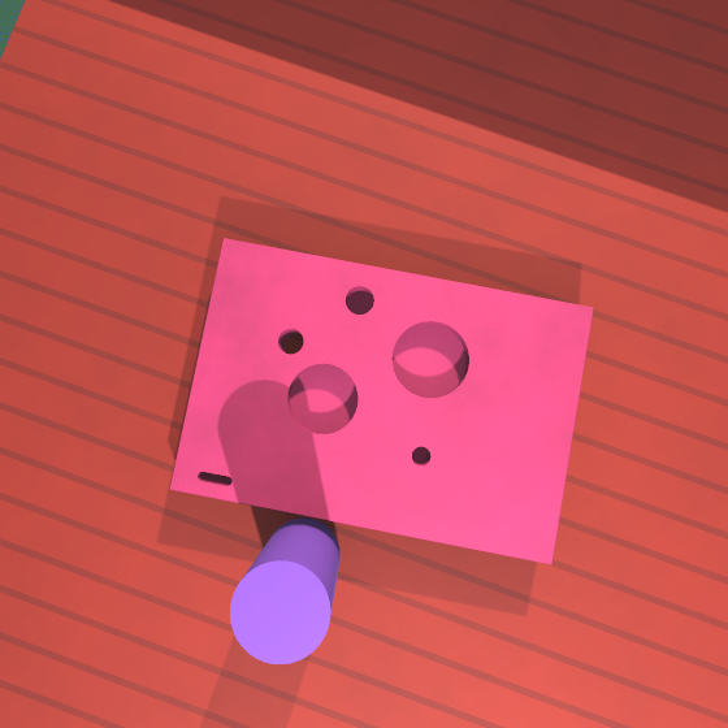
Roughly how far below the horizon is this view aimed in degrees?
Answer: 86
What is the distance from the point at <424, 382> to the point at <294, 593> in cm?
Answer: 13.2
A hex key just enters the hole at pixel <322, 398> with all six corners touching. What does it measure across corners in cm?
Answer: 3.9
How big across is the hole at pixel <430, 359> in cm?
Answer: 4.3
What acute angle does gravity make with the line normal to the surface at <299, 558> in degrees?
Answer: 89
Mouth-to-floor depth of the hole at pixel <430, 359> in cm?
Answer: 1.0
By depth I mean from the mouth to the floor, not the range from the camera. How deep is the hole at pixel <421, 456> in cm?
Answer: 1.8
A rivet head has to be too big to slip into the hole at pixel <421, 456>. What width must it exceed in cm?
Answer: 1.0
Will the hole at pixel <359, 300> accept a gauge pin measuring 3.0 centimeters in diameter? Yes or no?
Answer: no
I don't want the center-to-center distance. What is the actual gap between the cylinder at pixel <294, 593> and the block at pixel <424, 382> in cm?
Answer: 0.6
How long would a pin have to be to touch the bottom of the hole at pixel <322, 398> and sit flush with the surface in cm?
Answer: 0.9
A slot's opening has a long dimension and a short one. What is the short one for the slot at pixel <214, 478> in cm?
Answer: 0.5
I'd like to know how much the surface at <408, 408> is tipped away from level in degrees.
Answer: 0
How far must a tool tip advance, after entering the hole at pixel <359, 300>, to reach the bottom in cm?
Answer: 1.3
